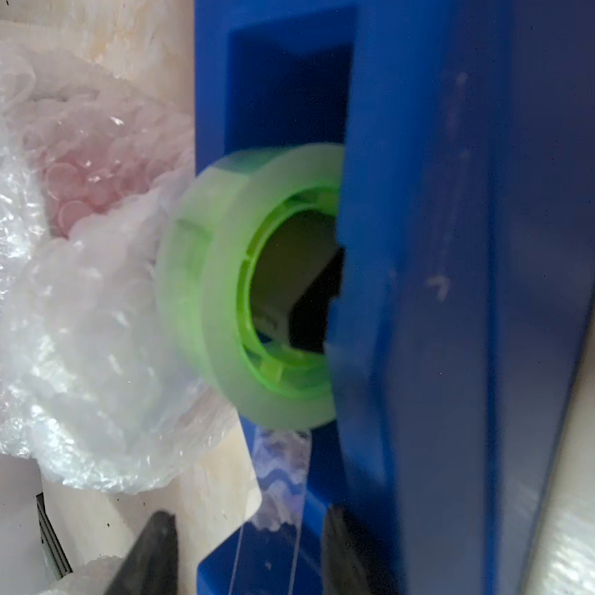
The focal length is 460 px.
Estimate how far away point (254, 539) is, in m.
0.110
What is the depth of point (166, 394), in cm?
10.0
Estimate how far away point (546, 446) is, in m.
0.103
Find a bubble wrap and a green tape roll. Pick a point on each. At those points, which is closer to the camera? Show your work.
Bubble wrap: pixel (75, 165), depth ≈ 12.6 cm
Green tape roll: pixel (259, 186), depth ≈ 7.7 cm
Depths: 7.7 < 12.6
Answer: green tape roll
